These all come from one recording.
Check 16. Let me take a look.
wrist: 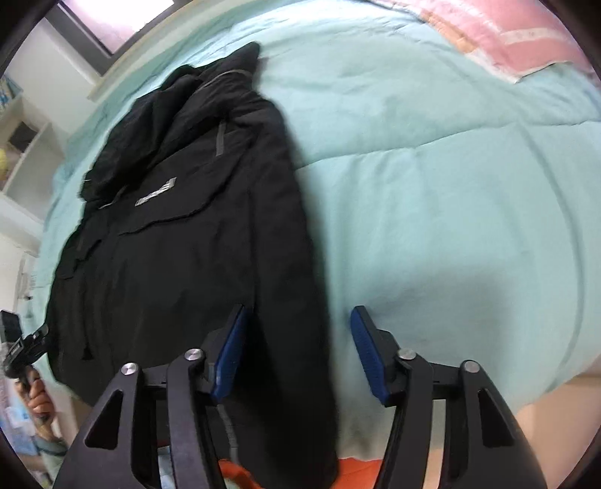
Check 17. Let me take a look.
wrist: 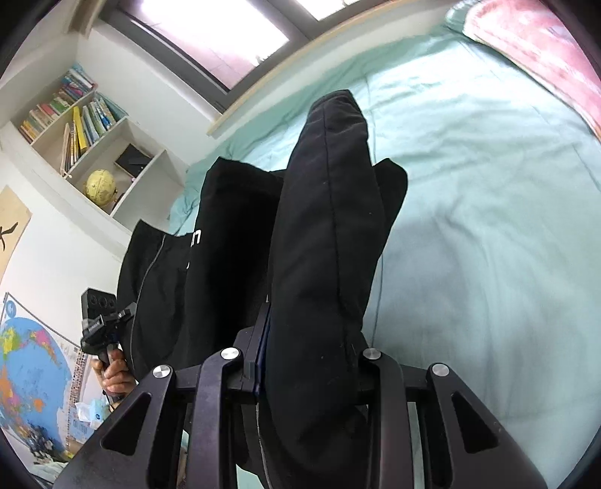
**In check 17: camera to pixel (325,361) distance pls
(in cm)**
6.5 cm

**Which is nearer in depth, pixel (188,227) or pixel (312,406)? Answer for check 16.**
pixel (312,406)

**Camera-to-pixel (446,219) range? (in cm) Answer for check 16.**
11.6 cm

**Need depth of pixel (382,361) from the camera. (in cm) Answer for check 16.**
7.0 cm

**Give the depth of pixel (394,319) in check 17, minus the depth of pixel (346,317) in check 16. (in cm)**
11.2 cm

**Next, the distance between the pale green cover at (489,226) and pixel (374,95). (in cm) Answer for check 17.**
50.9 cm

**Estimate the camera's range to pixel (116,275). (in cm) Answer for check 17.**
92.3 cm

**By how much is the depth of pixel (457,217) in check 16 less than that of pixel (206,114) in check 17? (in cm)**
80.5 cm

